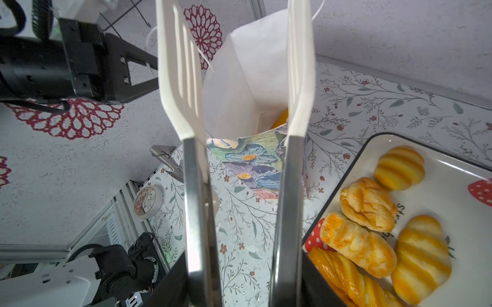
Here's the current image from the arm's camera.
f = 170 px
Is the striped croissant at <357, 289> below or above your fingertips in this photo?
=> below
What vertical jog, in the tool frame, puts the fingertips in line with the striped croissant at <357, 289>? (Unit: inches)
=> down 8.4 inches
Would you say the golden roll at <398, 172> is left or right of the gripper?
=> right
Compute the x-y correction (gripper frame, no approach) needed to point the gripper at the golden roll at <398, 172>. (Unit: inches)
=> right 11.3 inches / down 3.5 inches
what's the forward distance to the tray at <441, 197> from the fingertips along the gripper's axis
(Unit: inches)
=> 6.8 inches
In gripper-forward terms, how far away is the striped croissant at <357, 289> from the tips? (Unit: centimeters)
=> 8.2 centimeters
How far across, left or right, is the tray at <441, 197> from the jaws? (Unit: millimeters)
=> right 358 millimeters
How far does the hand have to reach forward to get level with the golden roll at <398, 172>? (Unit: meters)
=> 0.198 meters
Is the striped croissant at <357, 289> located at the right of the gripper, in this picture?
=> yes
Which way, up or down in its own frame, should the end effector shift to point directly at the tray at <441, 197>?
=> down
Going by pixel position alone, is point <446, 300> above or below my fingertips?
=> below
